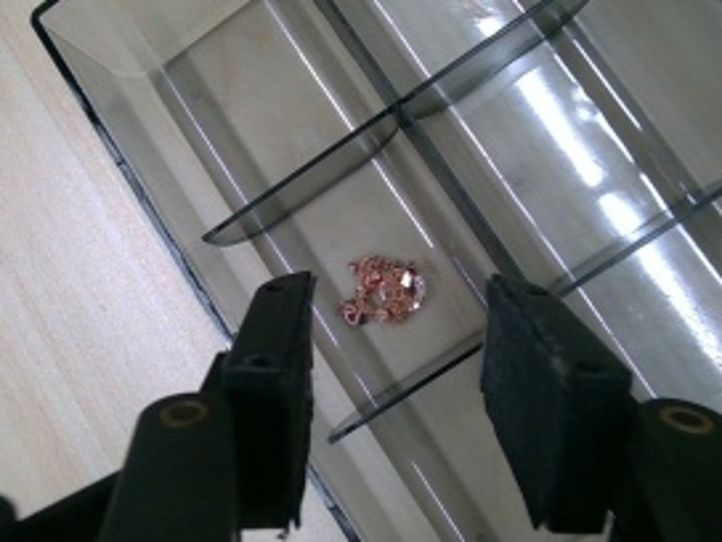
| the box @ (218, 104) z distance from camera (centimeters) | 17.2 |
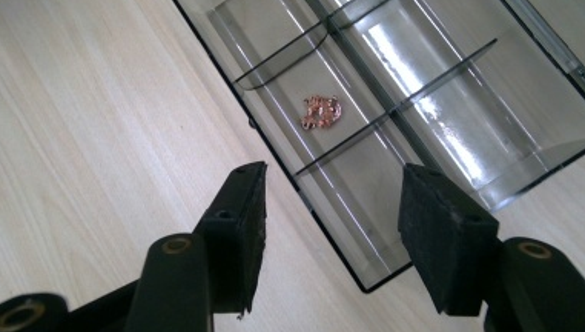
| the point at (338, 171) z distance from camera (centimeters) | 19.0 |
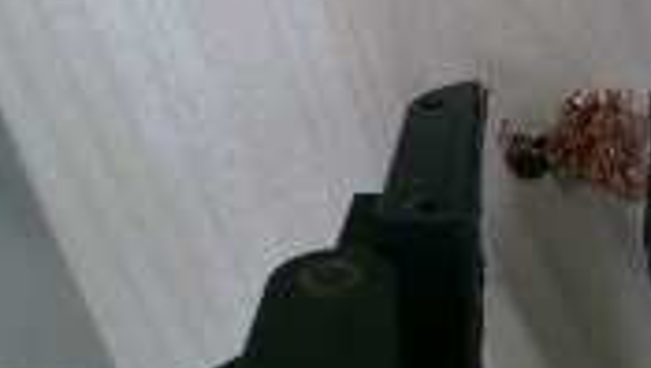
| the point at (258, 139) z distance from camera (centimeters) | 12.8 |
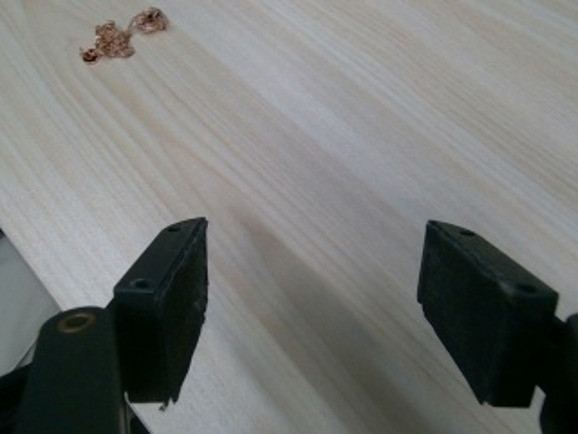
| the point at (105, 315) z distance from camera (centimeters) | 6.5 |
